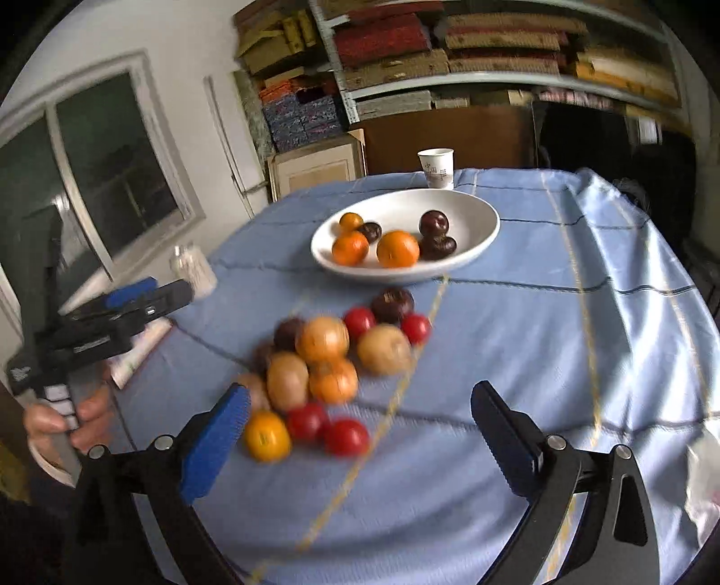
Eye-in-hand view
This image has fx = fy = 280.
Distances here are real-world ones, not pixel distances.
d(the spot at pixel column 191, row 387, the spot at pixel column 308, row 176) = 145 cm.
the spot at pixel column 251, row 202 distance from lens = 153 cm.
the spot at pixel column 191, row 387 distance from lens = 26 cm.
distance camera to the spot at pixel column 455, row 154 = 114 cm.
farther object (the spot at pixel column 446, row 298 | the spot at pixel column 331, row 199) = The spot at pixel column 331, row 199.
the spot at pixel column 293, row 364 camera depth = 21 cm.
the spot at pixel column 308, row 176 distance to camera = 144 cm.
